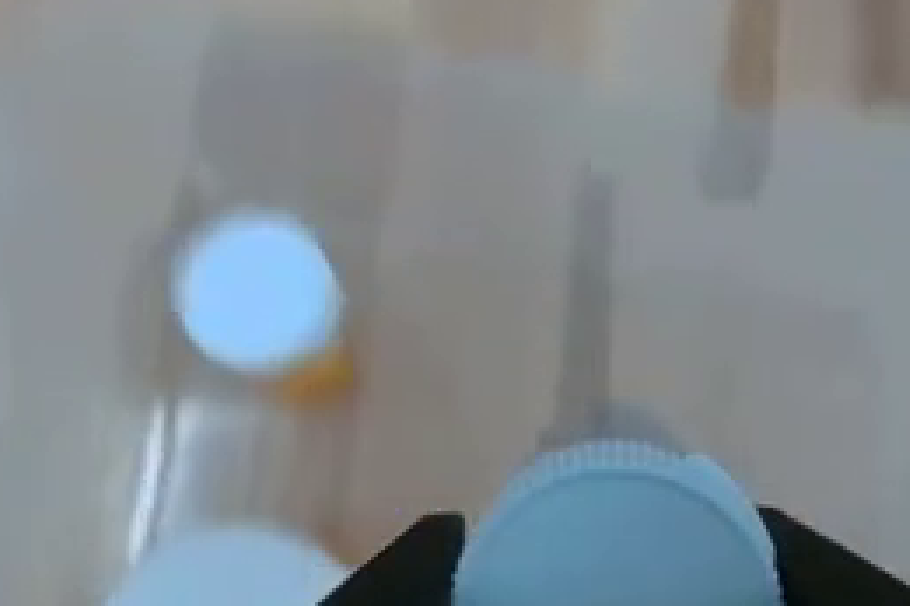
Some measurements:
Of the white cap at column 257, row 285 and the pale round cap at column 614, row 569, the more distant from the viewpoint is the white cap.
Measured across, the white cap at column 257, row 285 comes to 3 cm.
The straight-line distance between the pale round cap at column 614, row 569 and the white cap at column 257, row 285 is 12 cm.
